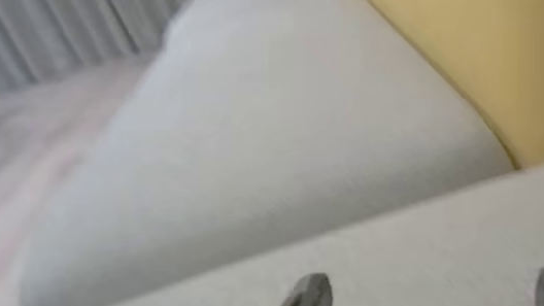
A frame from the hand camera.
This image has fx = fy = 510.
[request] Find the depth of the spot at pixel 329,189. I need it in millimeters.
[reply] 541 millimeters from the camera.
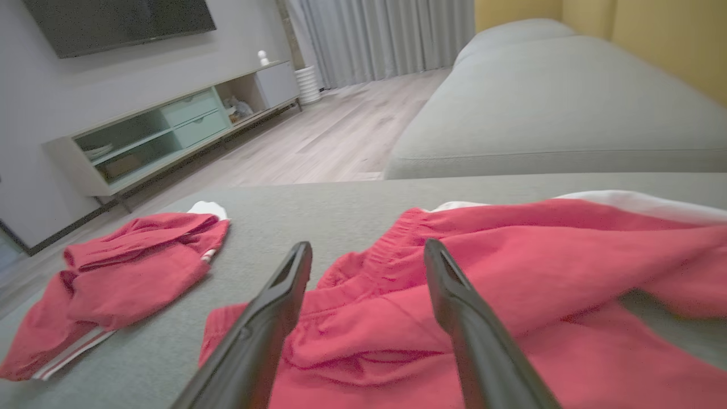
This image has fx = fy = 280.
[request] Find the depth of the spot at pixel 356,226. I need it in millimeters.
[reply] 283 millimeters from the camera.
